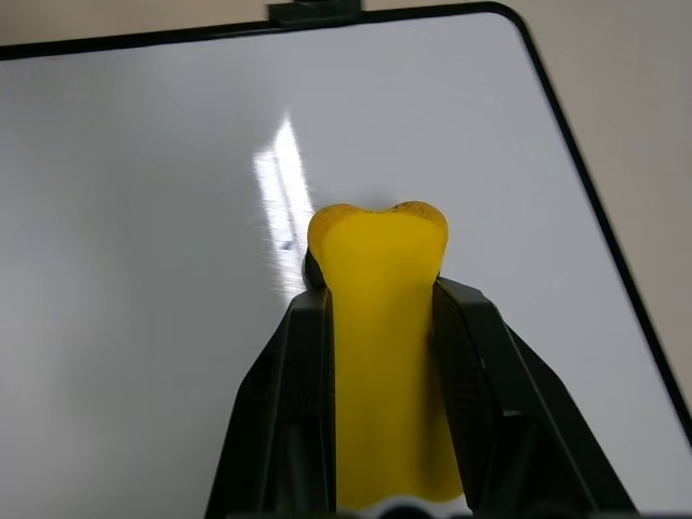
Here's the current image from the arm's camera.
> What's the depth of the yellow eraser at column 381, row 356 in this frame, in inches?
I'd estimate 3.6 in.
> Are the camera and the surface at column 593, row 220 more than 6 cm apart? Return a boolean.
True
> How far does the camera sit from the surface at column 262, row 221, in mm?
Approximately 111 mm.
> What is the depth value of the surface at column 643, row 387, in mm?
That's 115 mm.
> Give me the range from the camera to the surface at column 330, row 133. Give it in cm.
Approximately 11.9 cm.
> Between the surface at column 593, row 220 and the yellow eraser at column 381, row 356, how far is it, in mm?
That's roughly 81 mm.
